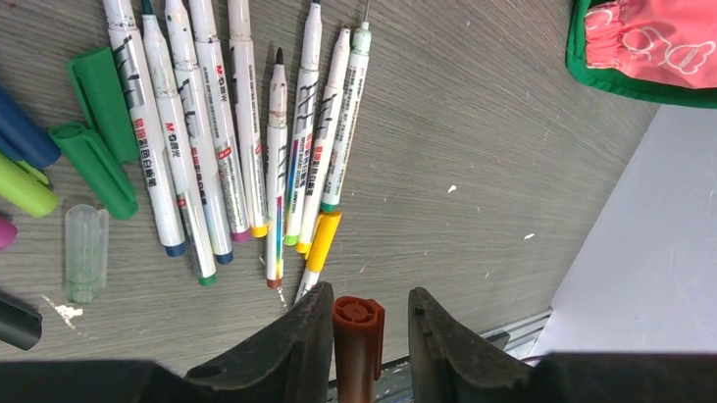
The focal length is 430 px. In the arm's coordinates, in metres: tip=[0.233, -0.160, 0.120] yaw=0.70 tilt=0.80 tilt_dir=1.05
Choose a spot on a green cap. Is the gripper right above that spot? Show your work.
Green cap: pixel (90, 68)
Going straight down, the gripper lands at: (232, 191)
Offset right in the picture ≈ -0.040 m
Offset up in the picture ≈ 0.065 m
Picture right, in the arm's axes = (cos(yaw), sin(yaw)) = (cos(0.70), sin(0.70)) = (0.765, 0.644)
Picture up, in the arm's axes = (-sin(yaw), cos(yaw)) = (-0.644, 0.765)
Move = offset right × picture right + offset up × picture up = -0.040 × (0.765, 0.644) + 0.065 × (-0.644, 0.765) = (-0.072, 0.024) m
Goal = tip + move = (0.233, -0.160) + (-0.072, 0.024) = (0.161, -0.136) m
Length of the move = √((-0.072)² + 0.024²) = 0.076 m
Lined up (within 0.02 m)? 0.076 ≥ 0.02, so no
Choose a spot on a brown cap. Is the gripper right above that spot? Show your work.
Brown cap: pixel (356, 313)
Going straight down, the gripper lands at: (232, 191)
Offset right in the picture ≈ -0.015 m (measured parallel to the ground, though from here the point appears right of the landing spot)
Offset up in the picture ≈ 0.007 m (measured parallel to the ground, though from here the point appears below the landing spot)
Picture right, in the arm's axes = (cos(yaw), sin(yaw)) = (cos(0.70), sin(0.70)) = (0.765, 0.644)
Picture up, in the arm's axes = (-sin(yaw), cos(yaw)) = (-0.644, 0.765)
Move = offset right × picture right + offset up × picture up = -0.015 × (0.765, 0.644) + 0.007 × (-0.644, 0.765) = (-0.016, -0.004) m
Goal = tip + move = (0.233, -0.160) + (-0.016, -0.004) = (0.217, -0.164) m
Length of the move = √((-0.016)² + (-0.004)²) = 0.016 m
Lined up (within 0.02 m)? 0.016 < 0.02, so yes
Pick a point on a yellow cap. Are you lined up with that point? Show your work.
Yellow cap: pixel (328, 218)
Going straight down, the gripper lands at: (232, 191)
Offset right in the picture ≈ 0.057 m
Offset up in the picture ≈ -0.040 m
Picture right, in the arm's axes = (cos(yaw), sin(yaw)) = (cos(0.70), sin(0.70)) = (0.765, 0.644)
Picture up, in the arm's axes = (-sin(yaw), cos(yaw)) = (-0.644, 0.765)
Move = offset right × picture right + offset up × picture up = 0.057 × (0.765, 0.644) + (-0.040) × (-0.644, 0.765) = (0.069, 0.006) m
Goal = tip + move = (0.233, -0.160) + (0.069, 0.006) = (0.302, -0.154) m
Length of the move = √(0.069² + 0.006²) = 0.069 m
Lined up (within 0.02 m)? 0.069 ≥ 0.02, so no
